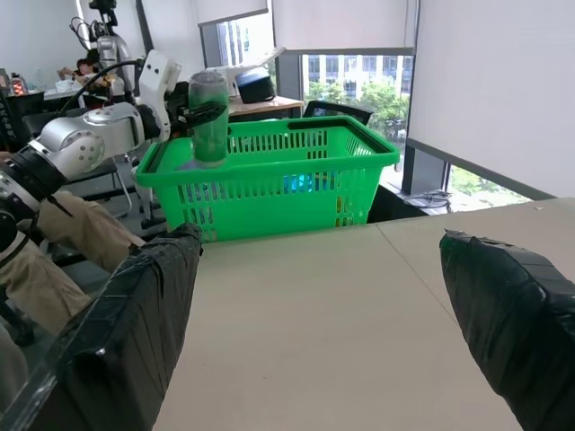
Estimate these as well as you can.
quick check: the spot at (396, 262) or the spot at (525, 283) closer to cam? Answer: spot at (525, 283)
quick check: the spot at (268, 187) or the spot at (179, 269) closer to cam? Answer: spot at (179, 269)
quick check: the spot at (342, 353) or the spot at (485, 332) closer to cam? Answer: spot at (485, 332)
